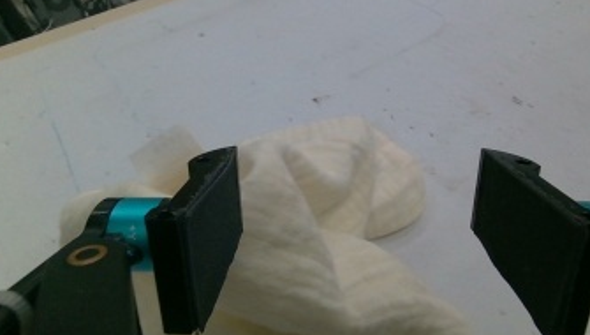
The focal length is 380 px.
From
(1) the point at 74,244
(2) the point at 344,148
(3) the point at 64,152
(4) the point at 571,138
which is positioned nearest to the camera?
(1) the point at 74,244

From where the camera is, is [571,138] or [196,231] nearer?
[196,231]

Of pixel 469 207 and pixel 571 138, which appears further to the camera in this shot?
pixel 571 138

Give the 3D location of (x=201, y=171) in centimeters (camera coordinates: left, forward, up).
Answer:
(2.1, 8.9, -0.1)

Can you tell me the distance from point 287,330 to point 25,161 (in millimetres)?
243

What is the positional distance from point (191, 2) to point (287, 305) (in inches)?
15.20

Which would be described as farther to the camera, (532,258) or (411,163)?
(411,163)

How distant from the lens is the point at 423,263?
19.6 cm

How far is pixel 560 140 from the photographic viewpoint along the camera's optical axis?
0.238m

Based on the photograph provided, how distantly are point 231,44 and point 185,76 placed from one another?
57 mm

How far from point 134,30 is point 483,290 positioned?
38.5 cm

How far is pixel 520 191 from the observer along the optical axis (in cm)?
8.2

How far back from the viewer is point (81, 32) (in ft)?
1.320

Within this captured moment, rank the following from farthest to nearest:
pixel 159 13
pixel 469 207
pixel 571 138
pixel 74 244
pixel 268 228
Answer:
pixel 159 13 → pixel 571 138 → pixel 469 207 → pixel 268 228 → pixel 74 244

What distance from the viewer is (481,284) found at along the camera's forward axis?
185 mm

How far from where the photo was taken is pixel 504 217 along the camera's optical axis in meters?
0.088

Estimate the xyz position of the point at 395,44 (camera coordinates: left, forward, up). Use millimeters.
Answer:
(-89, 329, 108)

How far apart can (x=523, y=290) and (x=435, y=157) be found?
16.8cm

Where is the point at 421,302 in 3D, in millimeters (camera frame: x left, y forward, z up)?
(-51, 152, -54)

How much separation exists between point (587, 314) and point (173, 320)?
77 millimetres

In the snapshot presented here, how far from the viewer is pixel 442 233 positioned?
20.5 cm

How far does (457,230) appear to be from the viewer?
0.675 feet

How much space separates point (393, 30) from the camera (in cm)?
34.3
